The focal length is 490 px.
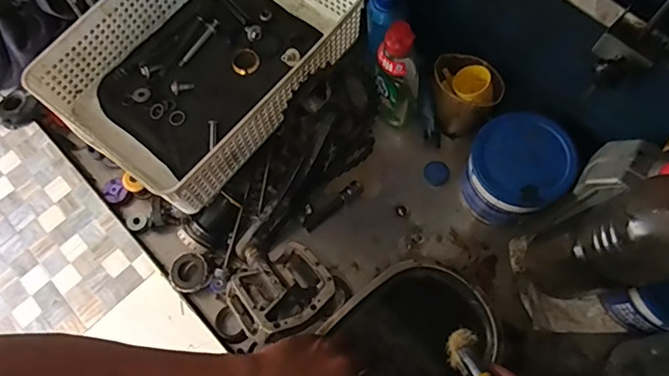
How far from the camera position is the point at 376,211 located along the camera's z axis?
60.2 cm

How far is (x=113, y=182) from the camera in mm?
610

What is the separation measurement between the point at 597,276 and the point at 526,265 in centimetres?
13.2

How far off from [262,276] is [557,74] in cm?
38.7

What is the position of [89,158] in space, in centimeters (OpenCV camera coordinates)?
(-31.8, -3.8, 64.1)

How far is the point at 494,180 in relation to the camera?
51.4 centimetres

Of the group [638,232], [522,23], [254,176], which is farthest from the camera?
[254,176]

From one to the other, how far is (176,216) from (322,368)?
0.896 feet

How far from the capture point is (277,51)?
617 millimetres

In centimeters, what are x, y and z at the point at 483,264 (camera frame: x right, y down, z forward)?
(17.2, 8.9, 57.3)

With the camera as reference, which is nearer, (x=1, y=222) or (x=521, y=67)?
(x=521, y=67)

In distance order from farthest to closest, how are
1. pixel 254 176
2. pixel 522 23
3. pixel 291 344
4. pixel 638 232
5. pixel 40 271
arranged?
pixel 40 271, pixel 254 176, pixel 522 23, pixel 291 344, pixel 638 232

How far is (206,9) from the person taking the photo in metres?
0.644

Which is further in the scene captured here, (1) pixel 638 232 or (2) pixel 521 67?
(2) pixel 521 67

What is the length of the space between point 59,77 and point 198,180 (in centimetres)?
23.5

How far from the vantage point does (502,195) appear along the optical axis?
504 millimetres

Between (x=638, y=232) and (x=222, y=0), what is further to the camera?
(x=222, y=0)

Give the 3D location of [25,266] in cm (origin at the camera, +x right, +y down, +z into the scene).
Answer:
(-92.2, 23.3, 147.5)

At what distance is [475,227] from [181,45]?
42.8 cm

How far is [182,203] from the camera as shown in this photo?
514 mm

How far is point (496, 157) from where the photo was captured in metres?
0.517

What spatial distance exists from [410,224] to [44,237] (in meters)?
1.333

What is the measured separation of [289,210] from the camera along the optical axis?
567 mm
